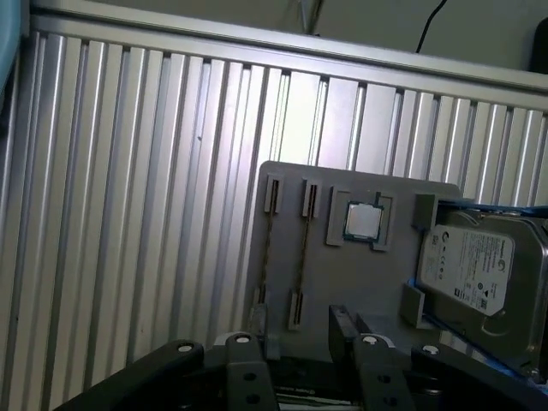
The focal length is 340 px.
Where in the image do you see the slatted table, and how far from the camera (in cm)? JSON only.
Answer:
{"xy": [129, 215], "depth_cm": 33.7}

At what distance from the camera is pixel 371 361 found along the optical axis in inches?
3.79

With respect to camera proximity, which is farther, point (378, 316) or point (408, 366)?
point (378, 316)

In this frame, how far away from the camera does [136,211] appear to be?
337 millimetres

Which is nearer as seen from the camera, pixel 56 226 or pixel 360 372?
pixel 360 372

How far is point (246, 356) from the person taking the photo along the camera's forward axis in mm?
96

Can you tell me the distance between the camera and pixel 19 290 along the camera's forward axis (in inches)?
13.41

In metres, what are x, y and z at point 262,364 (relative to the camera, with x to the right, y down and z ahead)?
(-0.003, 0.042, 0.091)

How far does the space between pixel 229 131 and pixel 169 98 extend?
66 mm

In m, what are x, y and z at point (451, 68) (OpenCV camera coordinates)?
(0.180, -0.144, 0.340)

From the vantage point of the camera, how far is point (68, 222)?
0.337 metres

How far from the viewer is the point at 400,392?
3.18 inches

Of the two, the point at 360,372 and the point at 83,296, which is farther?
the point at 83,296

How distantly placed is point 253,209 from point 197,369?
0.246m

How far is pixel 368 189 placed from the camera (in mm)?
336

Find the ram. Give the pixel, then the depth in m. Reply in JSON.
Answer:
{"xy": [301, 255], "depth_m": 0.338}

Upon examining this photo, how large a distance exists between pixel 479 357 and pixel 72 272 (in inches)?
17.18

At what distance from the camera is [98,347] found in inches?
13.51

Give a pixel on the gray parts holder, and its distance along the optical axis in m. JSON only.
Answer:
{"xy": [360, 283], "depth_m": 0.342}

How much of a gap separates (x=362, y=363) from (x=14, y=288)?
38.1cm
